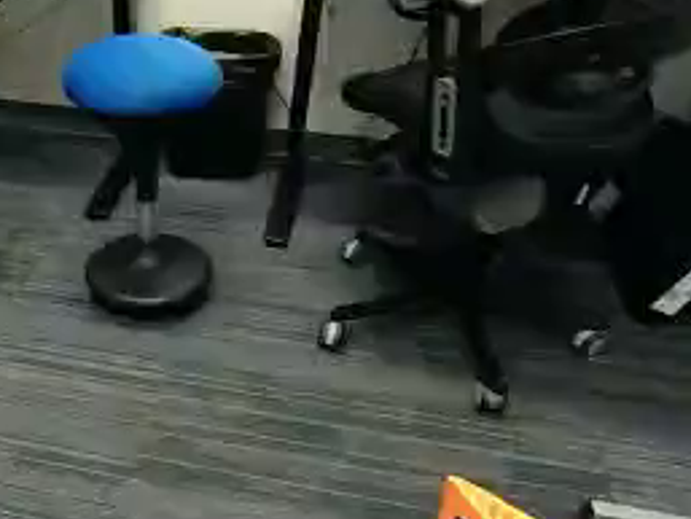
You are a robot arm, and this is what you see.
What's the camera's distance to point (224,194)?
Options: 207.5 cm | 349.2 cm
207.5 cm

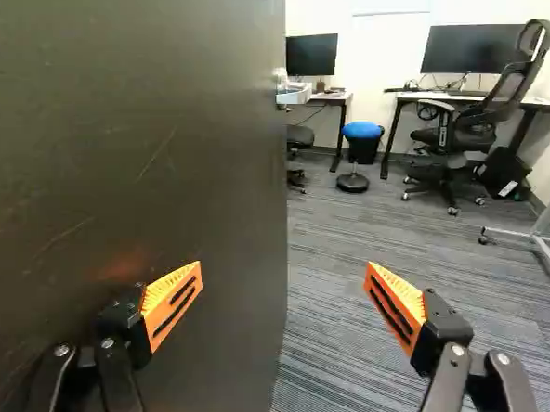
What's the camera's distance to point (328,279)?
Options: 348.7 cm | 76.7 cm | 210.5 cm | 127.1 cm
127.1 cm

